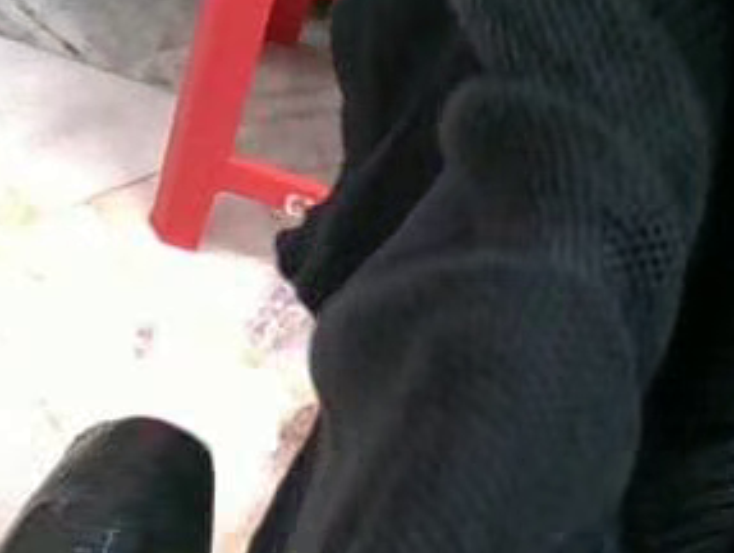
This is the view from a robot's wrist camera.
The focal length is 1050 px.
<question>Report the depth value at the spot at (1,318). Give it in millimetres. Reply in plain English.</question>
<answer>The spot at (1,318) has a depth from the camera of 953 mm.</answer>
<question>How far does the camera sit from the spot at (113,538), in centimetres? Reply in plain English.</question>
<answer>From where the picture was taken, the spot at (113,538) is about 7.1 cm away.</answer>
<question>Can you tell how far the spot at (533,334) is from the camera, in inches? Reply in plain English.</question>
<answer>The distance from the camera to the spot at (533,334) is 2.6 in.</answer>
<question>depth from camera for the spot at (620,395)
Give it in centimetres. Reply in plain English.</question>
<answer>The estimated depth of the spot at (620,395) from the camera is 6.8 cm.</answer>
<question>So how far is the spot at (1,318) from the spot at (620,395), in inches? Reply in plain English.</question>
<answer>The vector from the spot at (1,318) to the spot at (620,395) has a length of 37.6 in.</answer>
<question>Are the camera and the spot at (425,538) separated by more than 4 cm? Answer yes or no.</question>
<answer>yes</answer>
